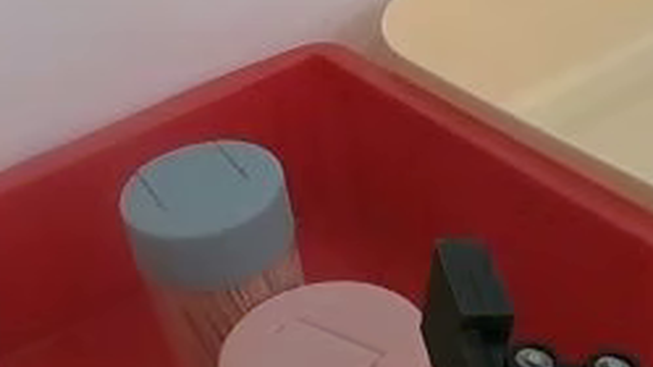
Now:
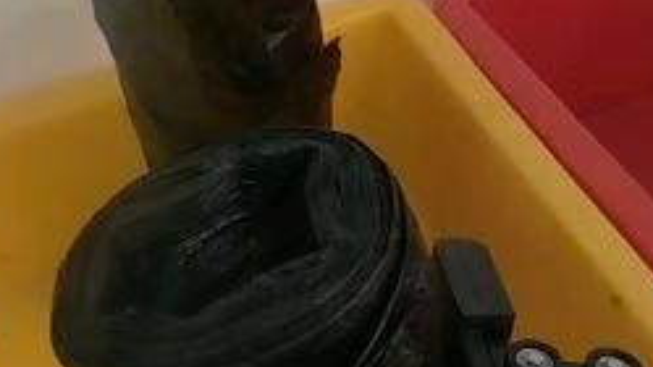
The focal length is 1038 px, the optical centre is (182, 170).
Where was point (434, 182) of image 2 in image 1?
out of view
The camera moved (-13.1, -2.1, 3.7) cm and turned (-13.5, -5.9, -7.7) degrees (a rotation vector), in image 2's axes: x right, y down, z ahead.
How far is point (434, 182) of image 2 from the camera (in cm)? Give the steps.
Match in image 1: out of view, so can't triangulate
Estimated depth ≈ 30.7 cm
